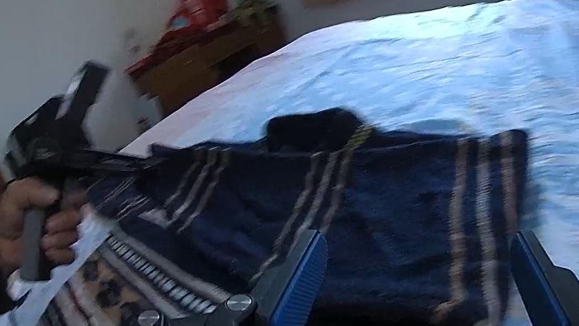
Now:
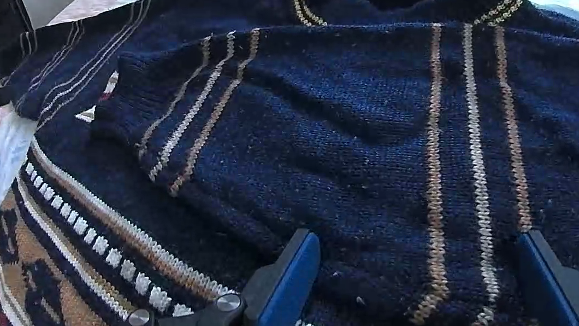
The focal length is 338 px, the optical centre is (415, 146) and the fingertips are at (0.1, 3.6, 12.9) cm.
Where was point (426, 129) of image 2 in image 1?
[291, 213]
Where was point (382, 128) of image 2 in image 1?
[274, 215]
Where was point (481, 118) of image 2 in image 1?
[319, 206]
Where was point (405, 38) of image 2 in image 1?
[299, 167]
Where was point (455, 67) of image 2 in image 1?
[318, 179]
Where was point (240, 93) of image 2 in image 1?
[216, 192]
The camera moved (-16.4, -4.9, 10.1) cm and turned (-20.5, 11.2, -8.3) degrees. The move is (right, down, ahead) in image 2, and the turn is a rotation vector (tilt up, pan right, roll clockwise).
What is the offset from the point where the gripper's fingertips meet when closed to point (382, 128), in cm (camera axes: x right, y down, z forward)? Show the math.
Same point in image 1: (274, 215)
Lens distortion: too large to triangulate
Depth by eye ≈ 14.7 cm
Right of the camera = (x - centre x) · depth / focal length = (382 - 415) · 14.7 / 338 = -1.4 cm
Down from the camera = (y - centre y) · depth / focal length = (128 - 146) · 14.7 / 338 = -0.8 cm
From the fingertips = (right, down, depth) - fingertips = (-1.4, -0.8, 14.7) - (0.1, 3.6, 12.9) = (-1.5, -4.4, 1.8) cm
Between the fingers? no
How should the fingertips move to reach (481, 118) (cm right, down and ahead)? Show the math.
Same point in image 1: (319, 206)
Lens distortion: small
Without the rotation = (319, 206) rotated by (20.5, -11.2, 8.3) degrees = (241, 63)
Parallax in x = 241 - 481 = -240 px
Pixels from centre = 241 - 415 = -174 px
Depth = (focal length · move right - pixels from centre · move ahead) / parallax = (338 · (-16.4) - (-174) · 10.1) / (-240) = (-5543.2 - (-1757.4)) / (-240) = -3785.8 / (-240) = 15.8 cm
Right of the camera = (x - centre x) · depth / focal length = (481 - 415) · 15.8 / 338 = 3.1 cm
Down from the camera = (y - centre y) · depth / focal length = (118 - 146) · 15.8 / 338 = -1.3 cm
From the fingertips = (right, down, depth) - fingertips = (3.1, -1.3, 15.8) - (0.1, 3.6, 12.9) = (3.0, -4.9, 2.9) cm
Between the fingers? no
